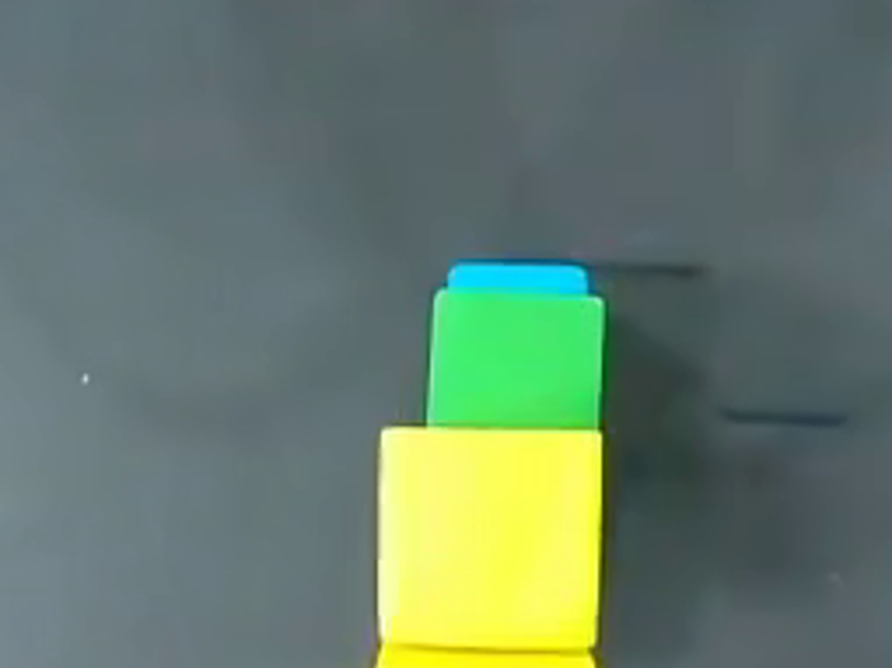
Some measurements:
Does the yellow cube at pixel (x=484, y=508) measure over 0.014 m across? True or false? true
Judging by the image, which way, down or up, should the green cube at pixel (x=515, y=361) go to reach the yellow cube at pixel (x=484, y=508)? down
